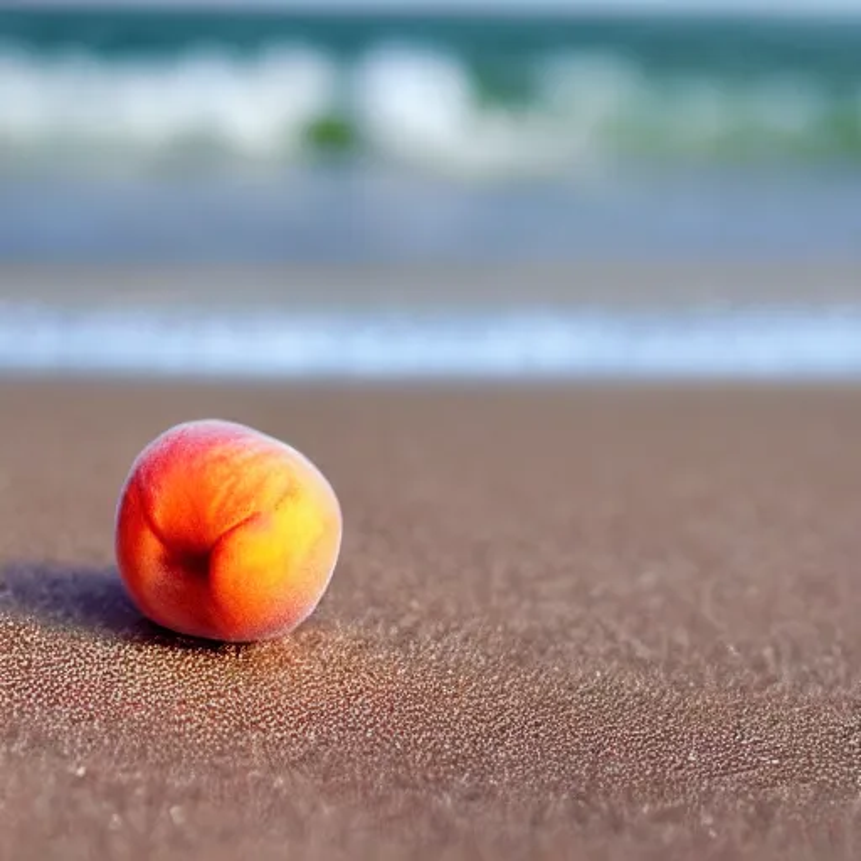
Tell me if the whole peach on sand at (226, 532) is beyond 0.28 m from the camera. Yes or no? Answer: yes
the depth at the surface at (63, 584)? (Unit: meters) Answer: In camera coordinates, the surface at (63, 584) has a depth of 0.656 m.
From the viewpoint of this shot, is the surface at (631, 703) under 0.3 m away? Yes or no? Answer: no
At what distance from the camera does the surface at (190, 651) appear? (Unit: meters) Answer: The camera is separated from the surface at (190, 651) by 0.597 m.
